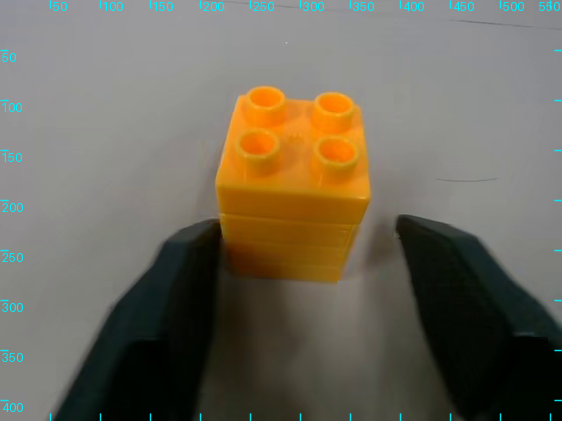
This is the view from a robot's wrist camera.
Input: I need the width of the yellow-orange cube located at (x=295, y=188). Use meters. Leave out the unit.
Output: 0.033
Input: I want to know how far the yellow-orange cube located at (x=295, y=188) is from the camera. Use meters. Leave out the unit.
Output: 0.074
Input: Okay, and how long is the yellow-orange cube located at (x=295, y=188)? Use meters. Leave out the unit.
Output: 0.047
